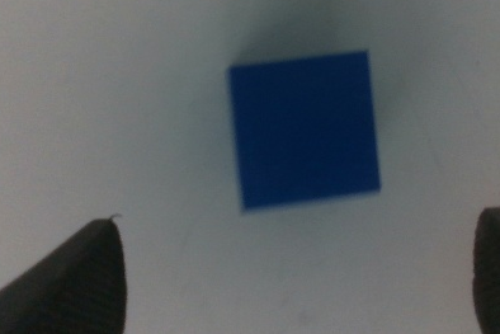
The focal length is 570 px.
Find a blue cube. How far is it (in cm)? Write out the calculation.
Pixel: (302, 128)
Opposite edges: (296, 59), (312, 200)
Size in pixels = sqrt((312 - 296)^2 + (200 - 59)^2) = 142 px
Physical size: about 5.0 cm
Depth = focal length * physical size / size in pixels = 570 * 5.0 / 142 = 20.1 cm
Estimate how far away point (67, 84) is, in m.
0.237
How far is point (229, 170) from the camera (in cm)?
24.5
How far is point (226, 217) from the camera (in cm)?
24.6
